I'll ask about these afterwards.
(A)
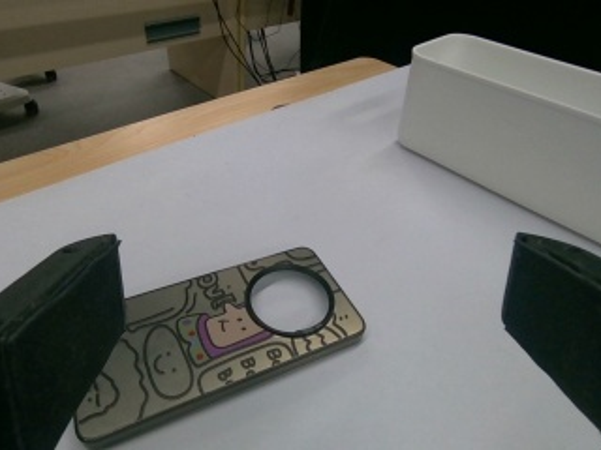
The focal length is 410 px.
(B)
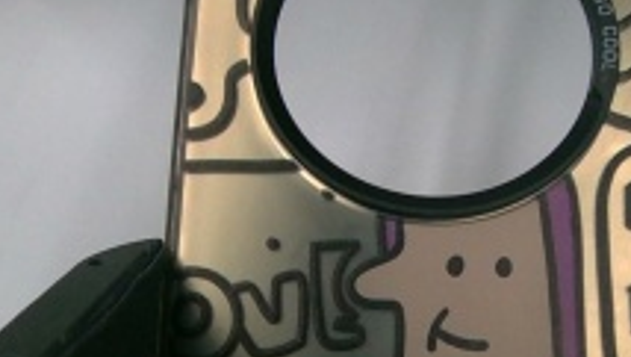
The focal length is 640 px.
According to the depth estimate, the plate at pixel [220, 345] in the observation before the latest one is 8.9in from the camera.
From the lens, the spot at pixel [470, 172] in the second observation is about 8.4in away.
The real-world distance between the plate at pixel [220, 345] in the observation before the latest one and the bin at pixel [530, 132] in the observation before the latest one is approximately 11.2in.
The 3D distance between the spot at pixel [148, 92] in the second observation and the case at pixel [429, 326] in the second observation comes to 8.3in.
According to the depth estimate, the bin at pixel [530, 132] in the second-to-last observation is 13.0in from the camera.
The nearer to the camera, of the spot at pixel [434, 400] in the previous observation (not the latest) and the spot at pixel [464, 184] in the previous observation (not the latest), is the spot at pixel [434, 400] in the previous observation (not the latest).
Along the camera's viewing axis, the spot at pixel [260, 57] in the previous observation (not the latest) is 74.2in out.
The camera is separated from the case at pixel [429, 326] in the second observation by 3.2in.
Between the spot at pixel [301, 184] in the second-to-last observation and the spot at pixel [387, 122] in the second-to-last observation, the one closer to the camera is the spot at pixel [301, 184] in the second-to-last observation.
